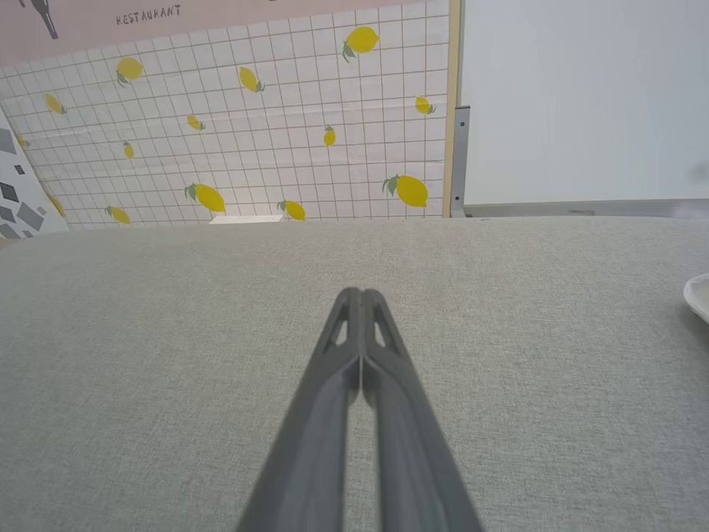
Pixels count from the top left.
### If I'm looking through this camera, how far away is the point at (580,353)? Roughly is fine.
About 10 inches from the camera.

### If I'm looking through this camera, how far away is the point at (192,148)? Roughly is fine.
About 39 inches from the camera.

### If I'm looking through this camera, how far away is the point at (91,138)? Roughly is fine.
About 40 inches from the camera.

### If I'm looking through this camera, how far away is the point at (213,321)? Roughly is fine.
About 13 inches from the camera.

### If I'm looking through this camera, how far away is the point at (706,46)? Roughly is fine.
About 33 inches from the camera.

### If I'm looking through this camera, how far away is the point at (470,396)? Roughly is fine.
About 10 inches from the camera.

